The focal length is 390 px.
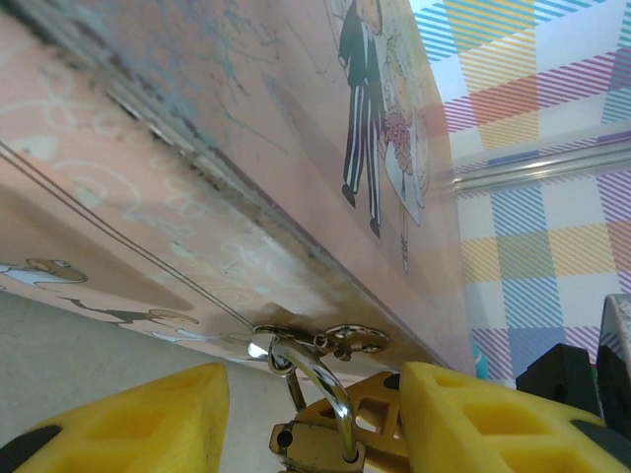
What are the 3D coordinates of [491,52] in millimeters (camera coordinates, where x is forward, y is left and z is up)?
(489, -232, 236)

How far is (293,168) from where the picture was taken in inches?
2.64

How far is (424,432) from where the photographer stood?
0.08m

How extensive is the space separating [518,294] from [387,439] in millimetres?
686

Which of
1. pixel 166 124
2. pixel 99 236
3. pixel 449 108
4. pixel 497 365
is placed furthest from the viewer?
pixel 497 365

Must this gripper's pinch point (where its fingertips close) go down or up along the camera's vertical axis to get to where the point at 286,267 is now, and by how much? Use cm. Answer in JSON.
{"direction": "up", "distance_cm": 3.0}

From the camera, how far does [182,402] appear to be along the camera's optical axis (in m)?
0.07

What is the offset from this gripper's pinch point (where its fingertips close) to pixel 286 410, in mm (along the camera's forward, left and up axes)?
(109, 13, -55)

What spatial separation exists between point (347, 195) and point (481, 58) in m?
0.52

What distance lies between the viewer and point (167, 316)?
0.355 ft

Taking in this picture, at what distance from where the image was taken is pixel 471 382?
0.08m

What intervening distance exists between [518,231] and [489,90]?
302 mm

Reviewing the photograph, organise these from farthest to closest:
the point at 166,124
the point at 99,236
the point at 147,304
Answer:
the point at 147,304
the point at 99,236
the point at 166,124

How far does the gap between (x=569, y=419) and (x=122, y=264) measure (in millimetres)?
85

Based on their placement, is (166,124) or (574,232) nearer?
(166,124)

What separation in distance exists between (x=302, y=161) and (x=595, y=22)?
1.821 feet

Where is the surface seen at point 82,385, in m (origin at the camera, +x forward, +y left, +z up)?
(0.114, 0.068, -0.044)

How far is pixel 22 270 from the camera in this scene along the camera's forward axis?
0.08m

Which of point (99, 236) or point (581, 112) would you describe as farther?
point (581, 112)

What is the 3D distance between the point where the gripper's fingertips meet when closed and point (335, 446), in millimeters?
39

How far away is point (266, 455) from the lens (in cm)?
18.4

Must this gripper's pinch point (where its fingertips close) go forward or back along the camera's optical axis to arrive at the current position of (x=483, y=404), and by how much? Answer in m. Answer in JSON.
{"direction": "back", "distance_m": 0.022}

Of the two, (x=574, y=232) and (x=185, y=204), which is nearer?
(x=185, y=204)

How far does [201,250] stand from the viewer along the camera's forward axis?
0.07 m

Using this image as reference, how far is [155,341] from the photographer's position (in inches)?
5.44

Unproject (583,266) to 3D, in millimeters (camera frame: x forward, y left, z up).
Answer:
(664, -474, -50)

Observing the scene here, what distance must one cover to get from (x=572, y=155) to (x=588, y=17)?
0.32 metres
